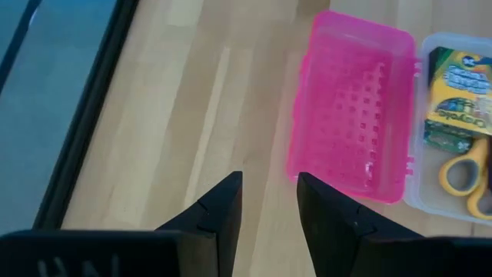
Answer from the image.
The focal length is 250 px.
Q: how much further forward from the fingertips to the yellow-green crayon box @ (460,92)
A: Still 19.1 centimeters.
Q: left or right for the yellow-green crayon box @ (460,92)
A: That's right.
